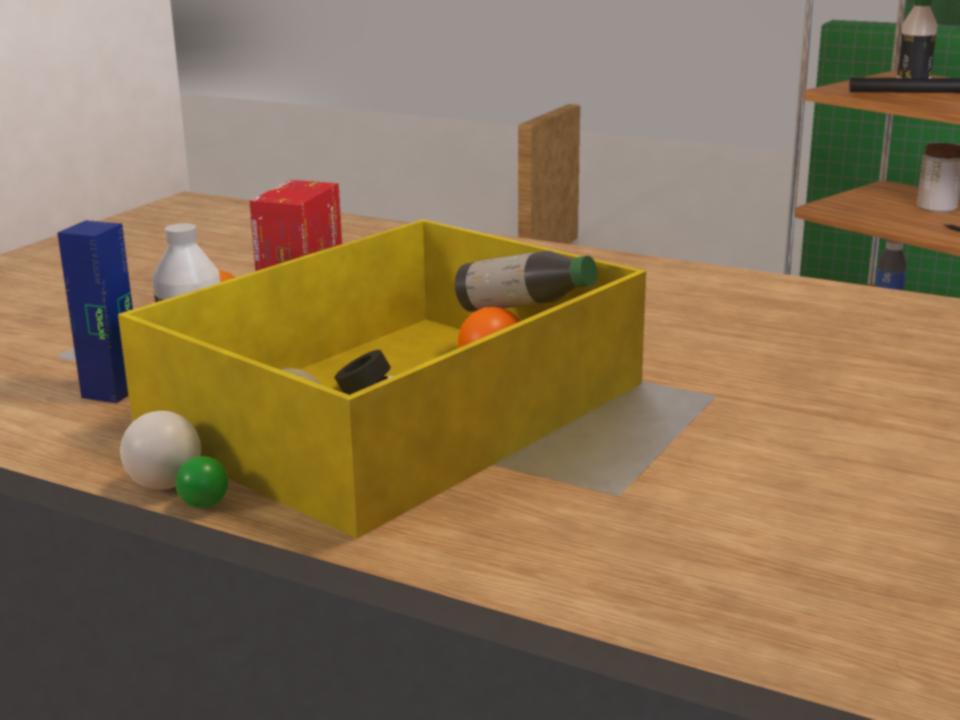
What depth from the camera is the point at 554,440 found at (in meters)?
1.146

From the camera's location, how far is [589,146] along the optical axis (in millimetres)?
5645

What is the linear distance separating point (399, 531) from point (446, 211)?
3723 mm

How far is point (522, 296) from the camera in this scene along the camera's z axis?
1.241 m

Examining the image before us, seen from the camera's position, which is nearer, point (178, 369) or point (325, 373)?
point (178, 369)

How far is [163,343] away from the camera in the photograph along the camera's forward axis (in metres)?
1.089

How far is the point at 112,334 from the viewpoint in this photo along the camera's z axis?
3.989 ft

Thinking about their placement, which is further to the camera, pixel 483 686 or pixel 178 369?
pixel 178 369

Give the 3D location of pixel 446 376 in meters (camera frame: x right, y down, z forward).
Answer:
(-0.027, 0.014, 1.023)

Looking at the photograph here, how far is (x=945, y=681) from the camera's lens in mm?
809

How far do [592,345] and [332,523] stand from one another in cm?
32.0

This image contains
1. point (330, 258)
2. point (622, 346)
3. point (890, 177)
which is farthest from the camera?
point (890, 177)

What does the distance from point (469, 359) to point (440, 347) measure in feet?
1.044

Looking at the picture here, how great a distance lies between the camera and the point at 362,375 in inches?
47.76

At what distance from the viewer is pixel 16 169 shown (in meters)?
1.710

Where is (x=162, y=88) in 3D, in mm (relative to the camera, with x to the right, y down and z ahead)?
(-492, -421, 1934)

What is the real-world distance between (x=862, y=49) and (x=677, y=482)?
202.8 centimetres
